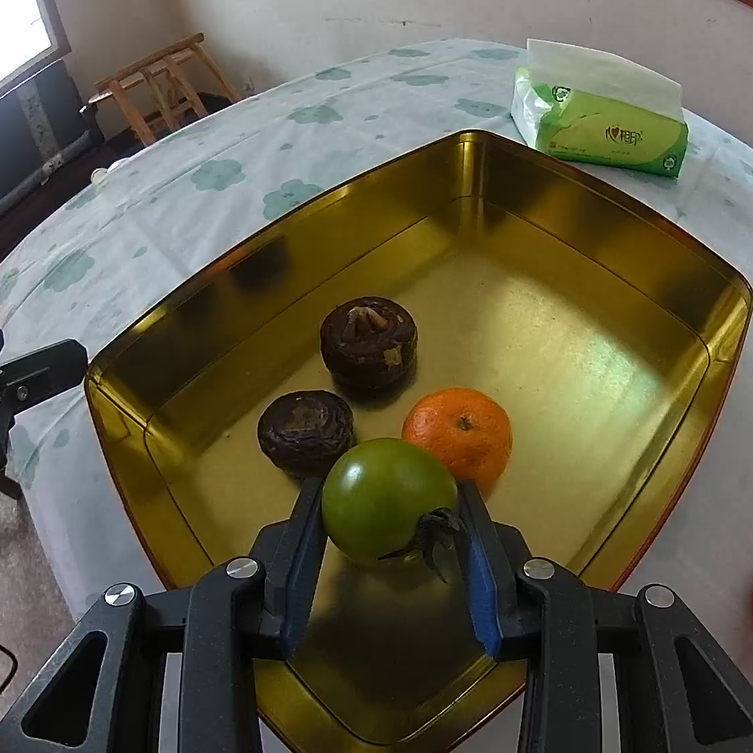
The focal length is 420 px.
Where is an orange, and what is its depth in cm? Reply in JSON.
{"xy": [458, 428], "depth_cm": 13.1}
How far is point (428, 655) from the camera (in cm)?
11.8
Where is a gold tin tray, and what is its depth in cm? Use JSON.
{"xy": [589, 249], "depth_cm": 20.1}
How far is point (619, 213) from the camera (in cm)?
16.9
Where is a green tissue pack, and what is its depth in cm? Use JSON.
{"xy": [603, 121], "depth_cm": 23.0}
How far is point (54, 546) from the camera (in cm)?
14.5
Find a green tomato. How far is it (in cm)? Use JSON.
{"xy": [387, 499], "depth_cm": 9.7}
